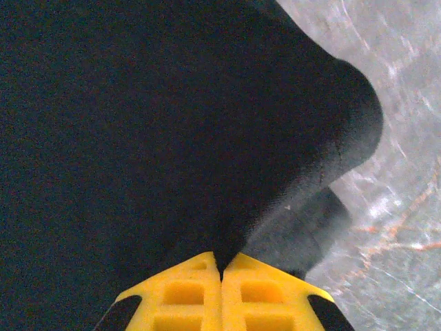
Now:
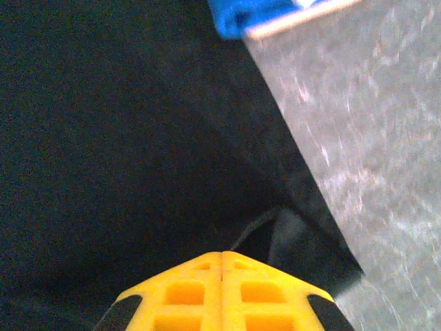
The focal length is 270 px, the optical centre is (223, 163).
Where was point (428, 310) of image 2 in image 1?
[389, 65]
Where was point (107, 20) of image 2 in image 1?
out of view
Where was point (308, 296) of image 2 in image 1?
on the gripper
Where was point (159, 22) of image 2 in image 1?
out of view
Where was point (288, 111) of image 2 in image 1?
out of view
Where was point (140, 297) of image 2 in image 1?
on the gripper
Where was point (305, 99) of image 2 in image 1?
out of view
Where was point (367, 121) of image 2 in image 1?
out of view
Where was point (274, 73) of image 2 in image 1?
out of view
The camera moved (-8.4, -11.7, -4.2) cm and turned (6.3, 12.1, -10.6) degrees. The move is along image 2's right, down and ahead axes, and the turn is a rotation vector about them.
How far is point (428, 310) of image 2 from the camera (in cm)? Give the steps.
Match in image 1: (389, 65)
Lens distortion: small
Corrected for the turn = (389, 65) rotated by (-6.3, -12.1, 10.6) degrees = (326, 128)
Shift in y = 128 − 310 = -182 px
Pixels from centre = 128 − 163 = -35 px
Depth = (focal length × move down − pixels from centre × move ahead) ÷ shift = (270 × (-11.7) − (-35) × (-4.2)) ÷ (-182) = (-3159 − 147) ÷ (-182) = -3306 ÷ (-182) = 18.2 cm
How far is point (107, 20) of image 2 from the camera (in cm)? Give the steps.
Match in image 1: out of view, so can't triangulate
Depth by eye ≈ 17.0 cm
